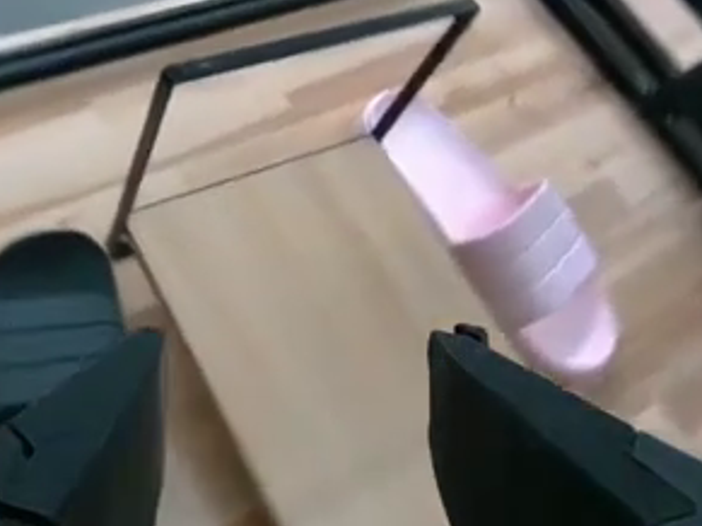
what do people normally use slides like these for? wearing on their feet
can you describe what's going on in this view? a flat wooden board with a thin dark metal frame at one end sits over a light wood-look floor. there's a pink slide on one side of it and a dark slide on the other, with dark gripper fingers reaching in from the bottom. the picture is a bit blurry.
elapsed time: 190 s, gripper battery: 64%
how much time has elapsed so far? 190 s have elapsed.
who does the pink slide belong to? i can't tell who owns it from a photo.
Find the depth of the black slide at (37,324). ~40.4 cm
